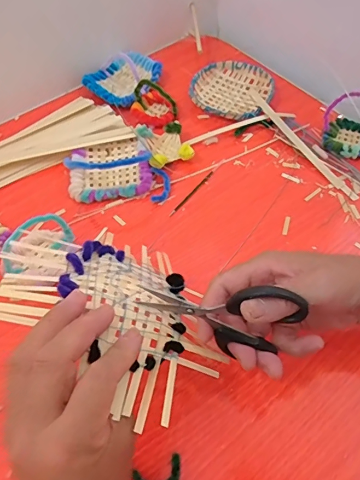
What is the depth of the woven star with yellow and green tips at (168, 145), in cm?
49.6
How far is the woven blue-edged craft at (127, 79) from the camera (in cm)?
56.5
